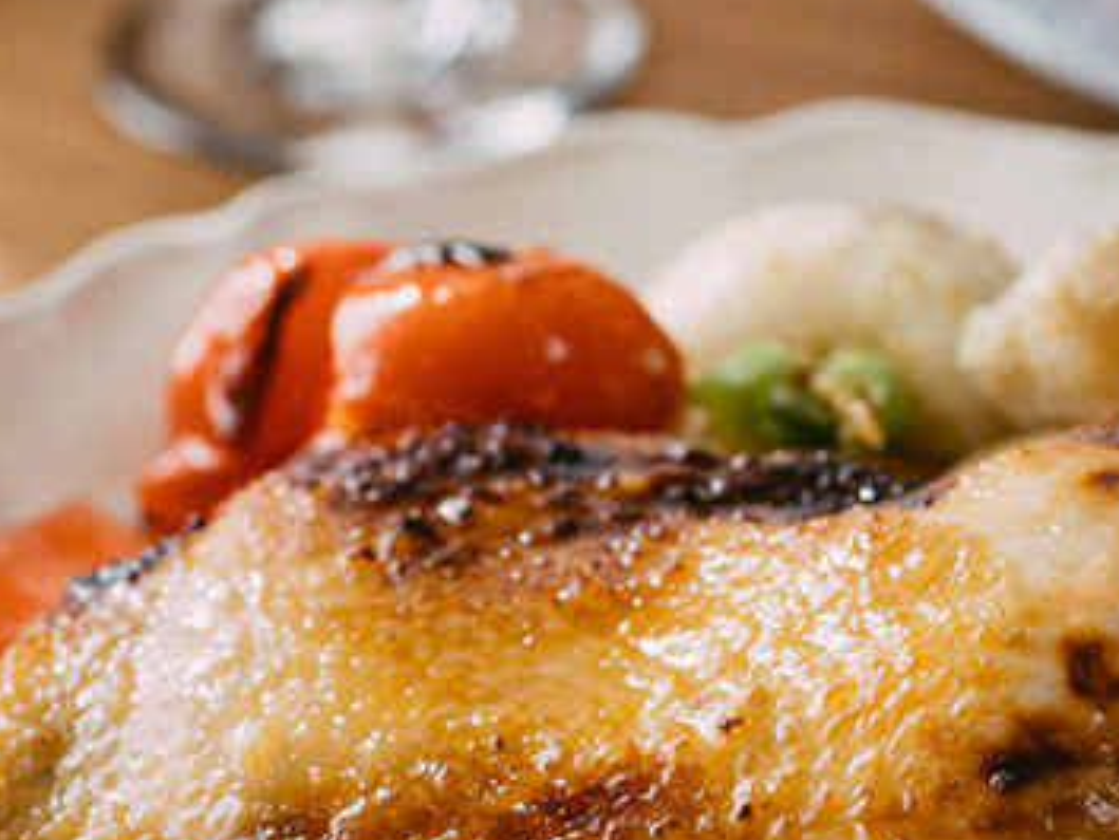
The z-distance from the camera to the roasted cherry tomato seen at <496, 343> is 644 millimetres.
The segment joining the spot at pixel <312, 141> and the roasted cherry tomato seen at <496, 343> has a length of 193 millimetres.
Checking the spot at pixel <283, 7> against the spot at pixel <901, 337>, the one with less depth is the spot at pixel <901, 337>.
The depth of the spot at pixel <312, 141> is 829 millimetres.
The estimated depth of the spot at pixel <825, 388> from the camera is 646 millimetres.
